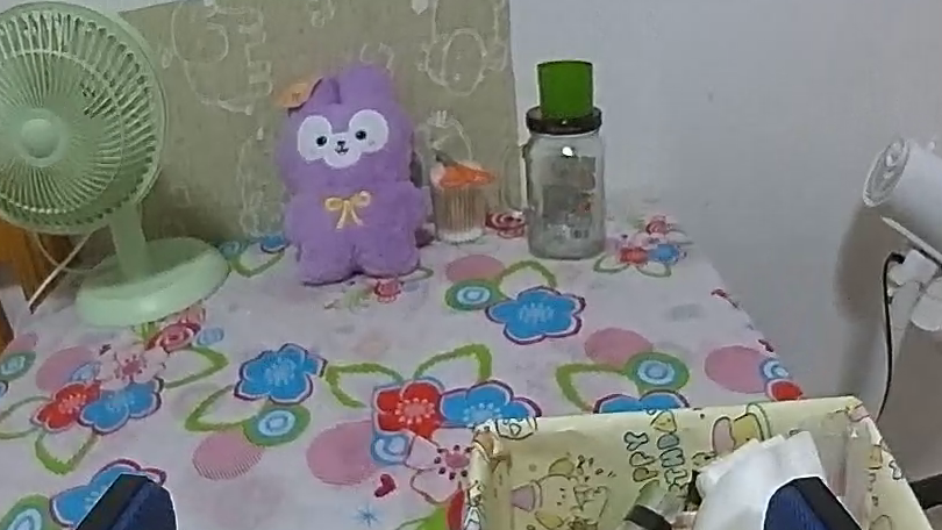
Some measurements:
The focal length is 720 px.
Quick one: in the image, is the green cap at (x=566, y=83) right of the purple plush toy at (x=354, y=199) or left of it?
right
If the yellow cartoon box at (x=554, y=481) were picked up and set down at the purple plush toy at (x=354, y=199), which way would it have moved across the image: left or right?
left
Is the purple plush toy at (x=354, y=199) at a smaller or larger distance from the camera than the yellow cartoon box at (x=554, y=481)? Say closer or farther.
farther
Is the purple plush toy at (x=354, y=199) narrow enough relative to a 7 centimetres gripper opening? True or false?
False.
The yellow cartoon box at (x=554, y=481) stays put; to reach it, must the green cap at (x=566, y=83) move farther from the camera or closer to it?
closer
Assuming the green cap at (x=566, y=83) stays put, should the purple plush toy at (x=354, y=199) be carried down or up in the picture to reach it?
up
